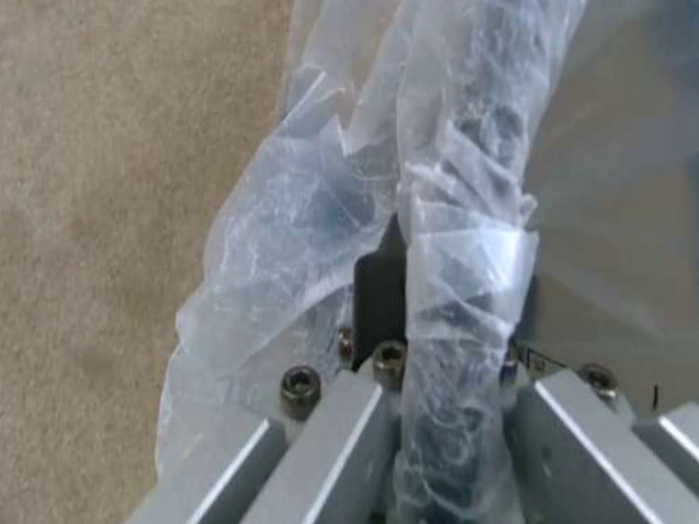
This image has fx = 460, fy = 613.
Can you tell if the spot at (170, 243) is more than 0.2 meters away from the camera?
Yes
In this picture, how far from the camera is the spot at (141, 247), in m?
0.423
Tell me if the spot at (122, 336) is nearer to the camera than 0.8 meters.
Yes
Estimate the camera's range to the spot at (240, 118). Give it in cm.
45.2
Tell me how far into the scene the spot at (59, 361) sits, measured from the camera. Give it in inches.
15.8
